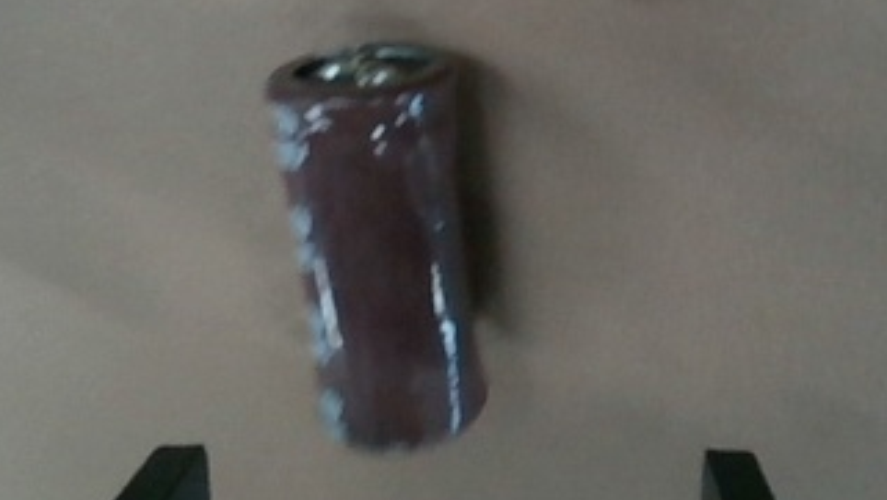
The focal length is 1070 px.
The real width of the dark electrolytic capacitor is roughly 25 millimetres.
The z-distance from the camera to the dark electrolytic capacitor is 157 millimetres.
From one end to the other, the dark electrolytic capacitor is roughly 65 millimetres.
